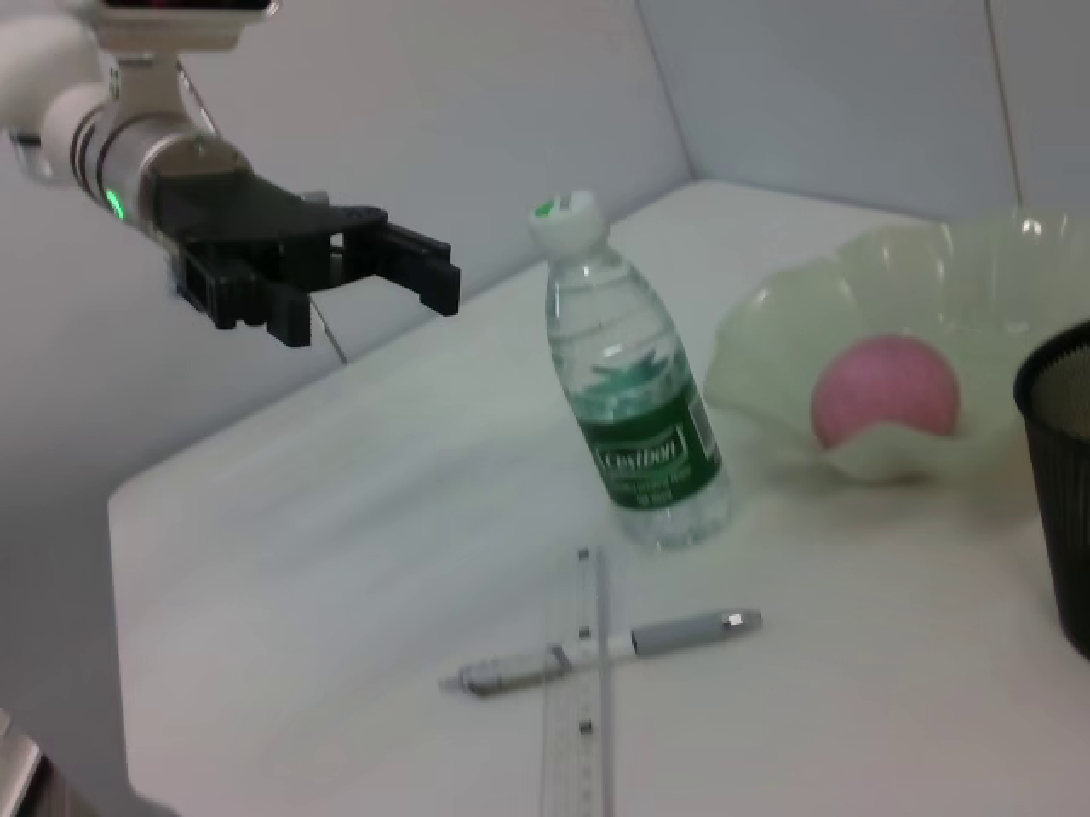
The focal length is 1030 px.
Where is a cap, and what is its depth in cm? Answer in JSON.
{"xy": [569, 225], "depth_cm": 43.7}
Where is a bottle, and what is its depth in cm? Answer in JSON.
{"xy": [619, 353], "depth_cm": 45.6}
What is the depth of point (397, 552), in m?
0.59
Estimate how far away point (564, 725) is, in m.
0.43
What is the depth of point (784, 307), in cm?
57.8
